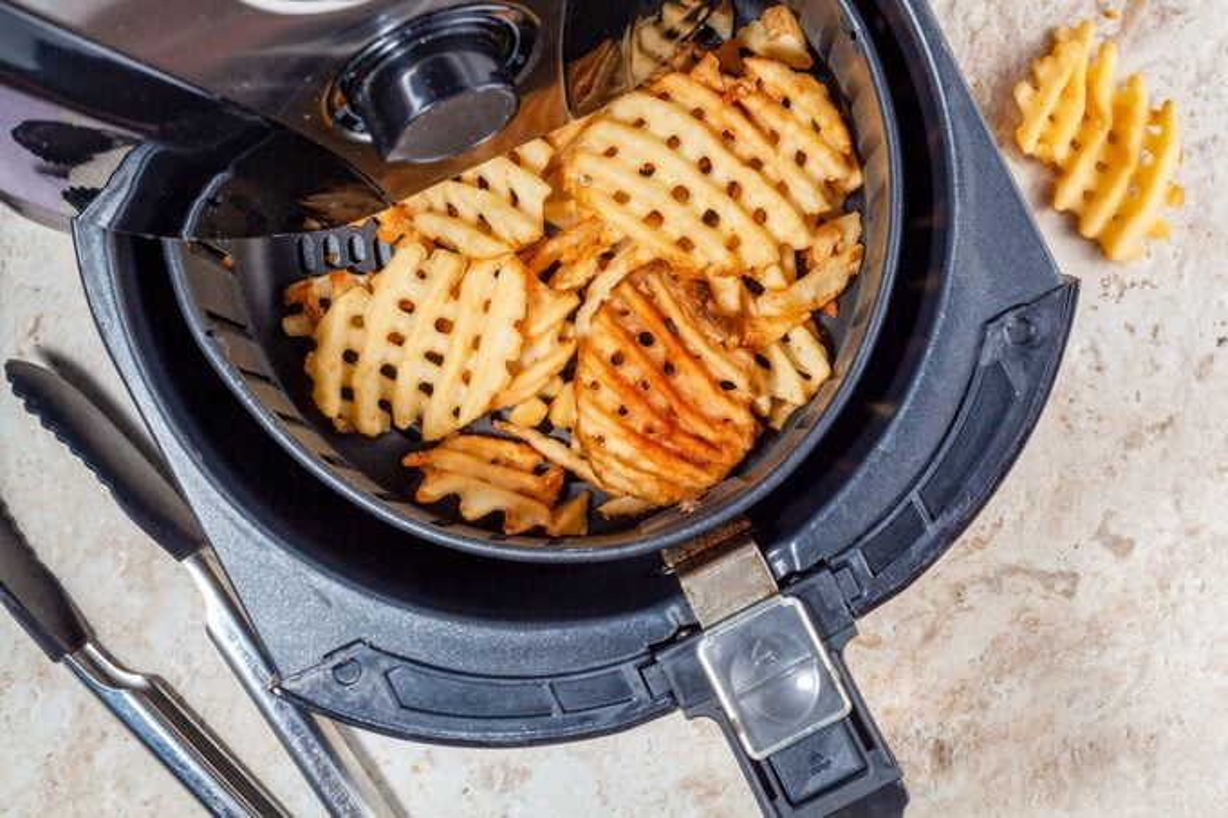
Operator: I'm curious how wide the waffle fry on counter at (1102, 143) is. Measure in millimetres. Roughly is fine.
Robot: 43mm
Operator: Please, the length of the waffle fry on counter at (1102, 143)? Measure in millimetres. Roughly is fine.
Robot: 73mm
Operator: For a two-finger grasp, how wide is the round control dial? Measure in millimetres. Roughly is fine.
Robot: 39mm
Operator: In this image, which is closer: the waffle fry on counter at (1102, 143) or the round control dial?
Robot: the round control dial
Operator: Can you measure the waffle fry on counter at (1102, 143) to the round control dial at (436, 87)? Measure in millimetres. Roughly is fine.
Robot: 271mm
